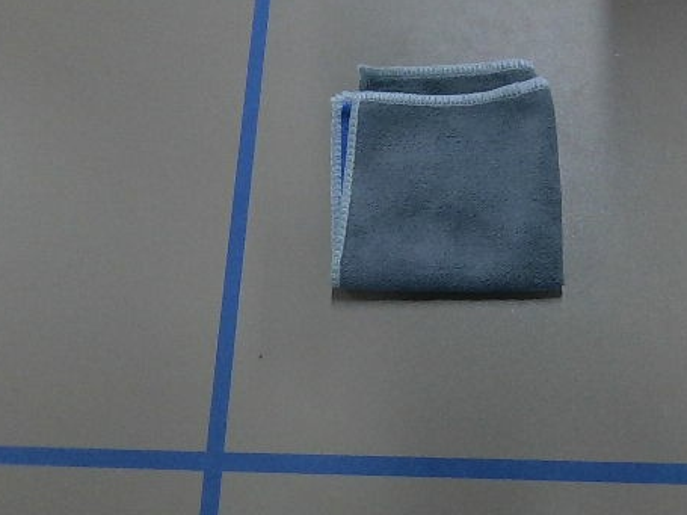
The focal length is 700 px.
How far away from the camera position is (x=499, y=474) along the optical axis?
344 millimetres

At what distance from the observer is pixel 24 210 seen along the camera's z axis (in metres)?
0.445

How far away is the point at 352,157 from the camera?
40.0cm

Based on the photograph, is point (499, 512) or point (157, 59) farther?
point (157, 59)

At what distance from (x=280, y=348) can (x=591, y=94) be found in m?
0.229

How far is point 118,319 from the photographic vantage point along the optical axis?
41.1 centimetres

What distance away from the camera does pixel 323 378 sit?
377 mm

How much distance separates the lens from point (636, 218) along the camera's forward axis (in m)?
0.371

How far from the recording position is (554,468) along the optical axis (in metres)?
0.340

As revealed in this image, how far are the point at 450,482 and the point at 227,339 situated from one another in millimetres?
145

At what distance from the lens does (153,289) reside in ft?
1.352

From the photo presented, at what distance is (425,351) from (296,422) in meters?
0.079

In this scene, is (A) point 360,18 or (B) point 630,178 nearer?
(B) point 630,178

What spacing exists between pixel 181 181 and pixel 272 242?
0.071 m

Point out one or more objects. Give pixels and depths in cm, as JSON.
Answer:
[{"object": "grey cloth", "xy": [450, 180], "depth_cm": 38.7}]

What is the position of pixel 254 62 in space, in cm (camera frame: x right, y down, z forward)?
(-5.5, -12.1, 44.7)

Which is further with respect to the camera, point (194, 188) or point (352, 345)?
point (194, 188)

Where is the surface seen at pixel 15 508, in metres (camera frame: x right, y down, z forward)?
(-0.179, 0.137, 0.388)
